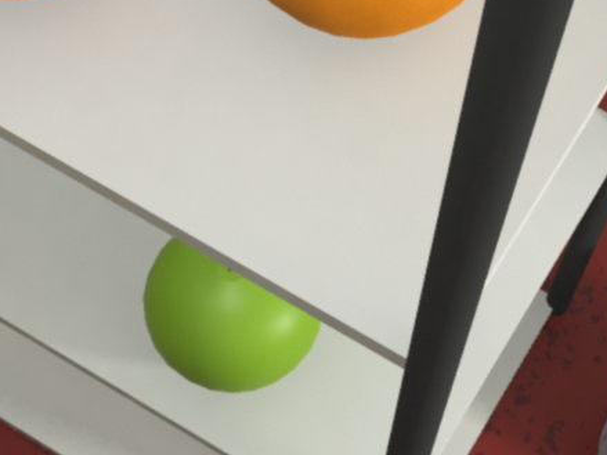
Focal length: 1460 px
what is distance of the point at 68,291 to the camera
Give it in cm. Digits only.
64.2

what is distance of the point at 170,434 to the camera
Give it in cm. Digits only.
83.0

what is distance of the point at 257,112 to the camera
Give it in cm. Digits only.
44.2

